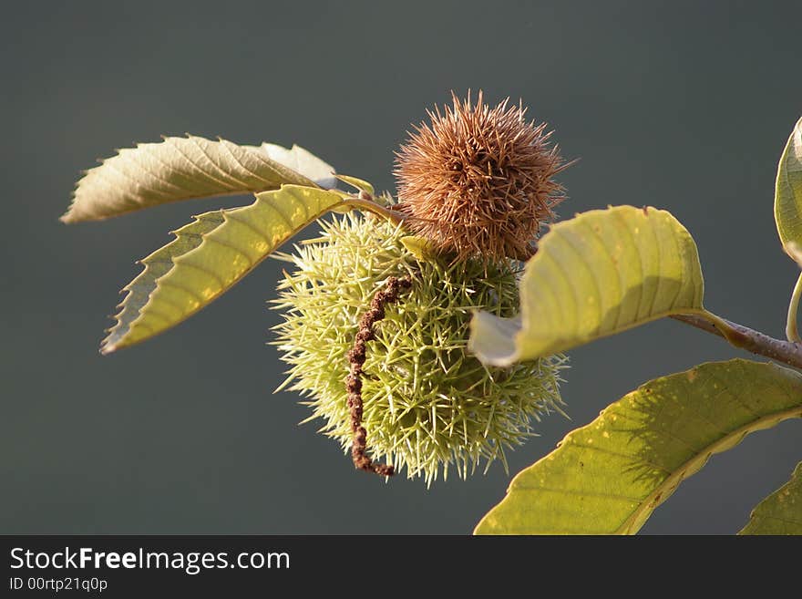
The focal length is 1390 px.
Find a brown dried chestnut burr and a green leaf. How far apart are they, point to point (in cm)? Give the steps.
Brown dried chestnut burr: pixel (478, 180), depth ≈ 36.3 cm
Green leaf: pixel (190, 176), depth ≈ 36.6 cm
Offset across the image ≈ 7.6 cm
Depth offset = 36.6 − 36.3 = 0.3 cm
Distance = √(offset across the image² + depth offset²) = √(7.6² + 0.3²) = 7.6 cm
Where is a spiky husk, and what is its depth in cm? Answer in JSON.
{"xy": [406, 350], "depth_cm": 37.1}
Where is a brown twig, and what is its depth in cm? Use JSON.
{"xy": [356, 373], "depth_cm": 35.2}
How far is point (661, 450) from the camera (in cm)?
35.8
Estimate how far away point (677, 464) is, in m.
0.358
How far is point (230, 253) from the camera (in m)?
0.336
